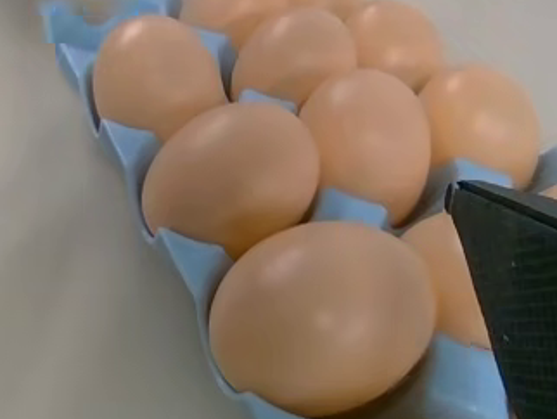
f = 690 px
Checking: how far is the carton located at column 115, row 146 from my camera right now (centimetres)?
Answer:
19.1 cm or so.
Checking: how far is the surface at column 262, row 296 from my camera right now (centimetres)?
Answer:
15.2 cm or so.
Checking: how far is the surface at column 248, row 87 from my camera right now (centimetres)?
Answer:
22.7 cm or so.
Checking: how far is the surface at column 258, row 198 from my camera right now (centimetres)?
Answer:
17.5 cm or so.
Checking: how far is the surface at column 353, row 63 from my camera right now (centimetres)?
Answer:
23.7 cm or so.
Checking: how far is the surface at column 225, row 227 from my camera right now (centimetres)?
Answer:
17.3 cm or so.
